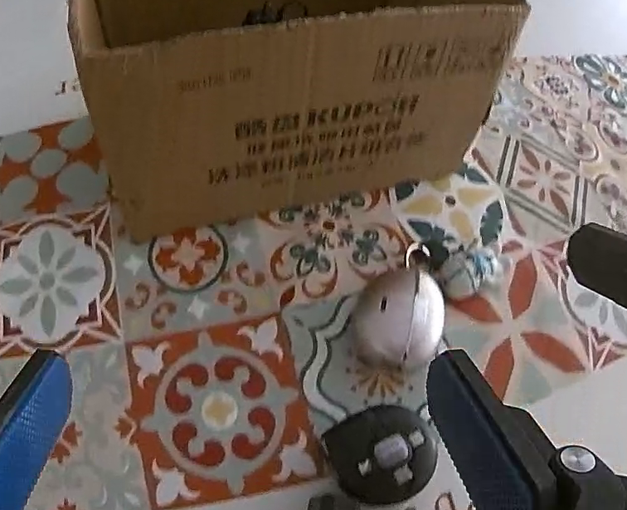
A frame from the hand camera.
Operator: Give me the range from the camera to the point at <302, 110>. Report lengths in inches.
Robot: 9.8
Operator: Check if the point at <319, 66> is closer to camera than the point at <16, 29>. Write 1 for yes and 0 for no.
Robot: 1
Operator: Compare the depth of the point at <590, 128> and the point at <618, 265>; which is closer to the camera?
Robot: point at <618, 265>
